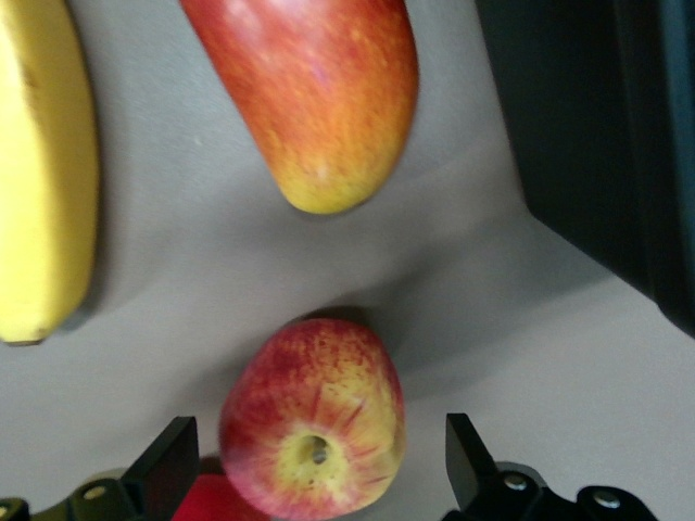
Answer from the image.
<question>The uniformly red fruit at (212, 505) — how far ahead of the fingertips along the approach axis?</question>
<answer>17 mm</answer>
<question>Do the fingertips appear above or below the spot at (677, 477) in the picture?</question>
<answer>above</answer>
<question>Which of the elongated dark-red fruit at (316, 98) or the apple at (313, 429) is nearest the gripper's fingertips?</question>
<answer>the apple</answer>
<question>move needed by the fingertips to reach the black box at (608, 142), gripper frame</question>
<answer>72 mm right / 97 mm up / 57 mm back</answer>
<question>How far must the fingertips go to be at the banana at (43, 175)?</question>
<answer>132 mm</answer>
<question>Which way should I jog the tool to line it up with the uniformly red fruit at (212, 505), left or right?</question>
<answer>left</answer>
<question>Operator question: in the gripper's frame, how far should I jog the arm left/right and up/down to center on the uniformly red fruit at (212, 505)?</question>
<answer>51 mm left / 46 mm down</answer>
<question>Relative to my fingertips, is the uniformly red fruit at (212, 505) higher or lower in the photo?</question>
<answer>lower</answer>
